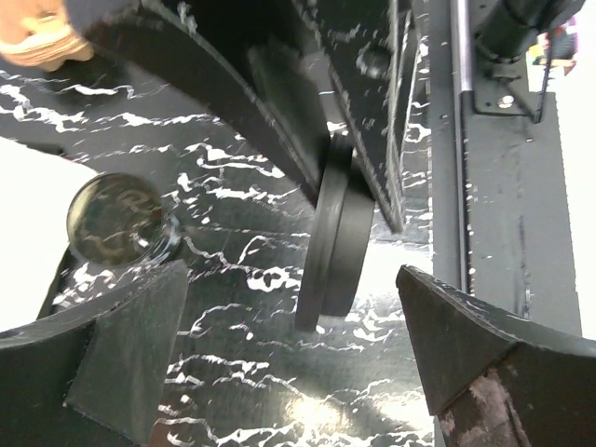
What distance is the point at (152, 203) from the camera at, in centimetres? 40.7 cm
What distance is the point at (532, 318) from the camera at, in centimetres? 39.1 cm
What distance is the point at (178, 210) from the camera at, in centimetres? 41.4 cm
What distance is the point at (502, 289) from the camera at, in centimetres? 39.9 cm
